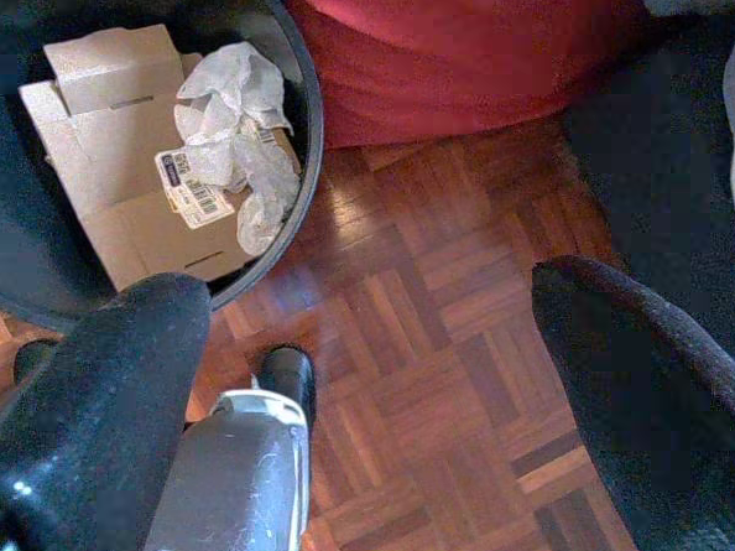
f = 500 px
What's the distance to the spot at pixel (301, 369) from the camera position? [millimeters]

About 613 millimeters

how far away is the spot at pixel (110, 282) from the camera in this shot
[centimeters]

About 42.5 centimeters

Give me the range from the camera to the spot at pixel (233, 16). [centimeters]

About 42.4 centimeters

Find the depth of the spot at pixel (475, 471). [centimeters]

About 66.5 centimeters

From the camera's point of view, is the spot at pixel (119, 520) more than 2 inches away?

Yes

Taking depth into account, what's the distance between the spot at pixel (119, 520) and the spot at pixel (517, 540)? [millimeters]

About 731 millimeters

